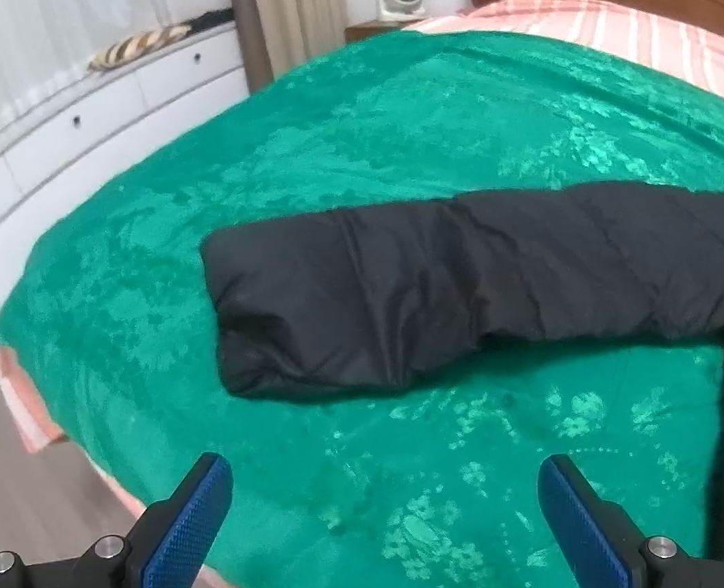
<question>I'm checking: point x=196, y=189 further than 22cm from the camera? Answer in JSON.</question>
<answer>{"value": true}</answer>
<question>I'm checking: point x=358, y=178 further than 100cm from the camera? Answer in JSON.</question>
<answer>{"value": false}</answer>
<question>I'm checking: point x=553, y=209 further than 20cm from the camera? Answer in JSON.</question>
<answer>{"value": true}</answer>
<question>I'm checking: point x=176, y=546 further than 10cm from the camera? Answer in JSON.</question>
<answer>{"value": false}</answer>
